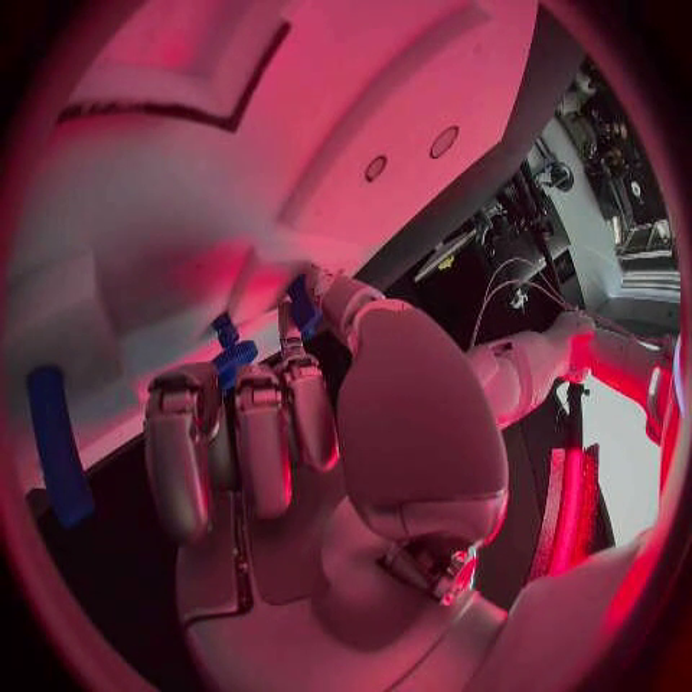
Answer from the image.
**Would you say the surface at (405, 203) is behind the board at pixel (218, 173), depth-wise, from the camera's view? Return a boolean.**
True

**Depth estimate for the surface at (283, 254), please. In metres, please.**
Around 0.101 metres

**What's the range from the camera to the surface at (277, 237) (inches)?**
Around 3.4 inches

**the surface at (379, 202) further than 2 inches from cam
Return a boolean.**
True

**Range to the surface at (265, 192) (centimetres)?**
Around 6.2 centimetres

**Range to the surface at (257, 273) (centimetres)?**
Around 9.8 centimetres

